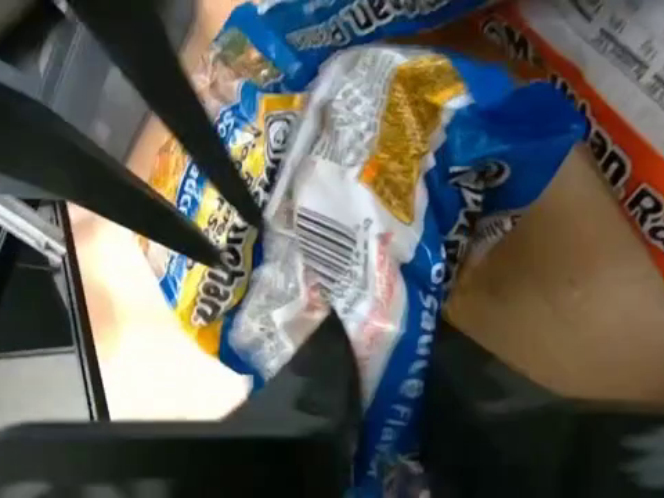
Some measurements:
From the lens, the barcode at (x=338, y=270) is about 9.7cm away.
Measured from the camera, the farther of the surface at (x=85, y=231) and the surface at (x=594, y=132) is the surface at (x=85, y=231).
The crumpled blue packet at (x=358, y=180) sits 9.6cm from the camera.
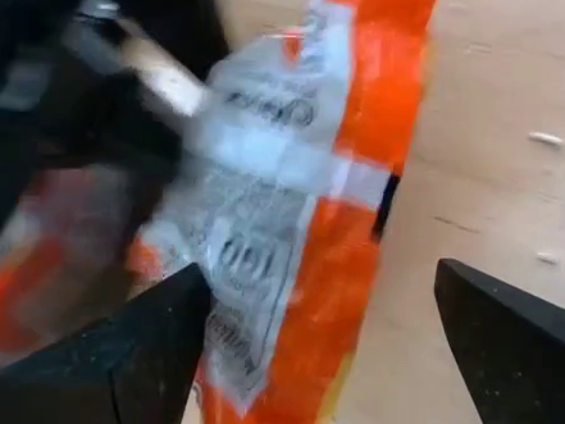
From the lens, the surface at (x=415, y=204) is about 14.0cm away.
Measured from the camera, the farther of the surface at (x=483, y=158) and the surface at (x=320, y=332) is the surface at (x=483, y=158).
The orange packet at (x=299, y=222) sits 8.3cm from the camera.
